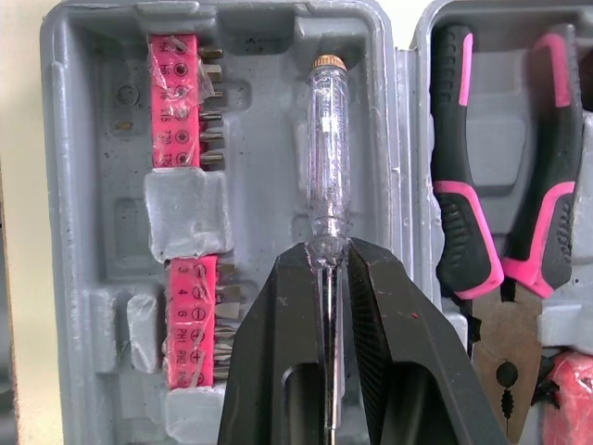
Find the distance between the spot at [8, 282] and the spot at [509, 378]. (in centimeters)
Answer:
20.0 cm
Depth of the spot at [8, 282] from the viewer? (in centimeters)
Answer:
14.7 cm
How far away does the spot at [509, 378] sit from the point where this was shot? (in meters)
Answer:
0.132 m
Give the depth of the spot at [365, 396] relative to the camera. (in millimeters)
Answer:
71 mm
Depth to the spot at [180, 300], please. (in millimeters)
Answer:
126 mm
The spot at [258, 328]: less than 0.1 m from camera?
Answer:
yes
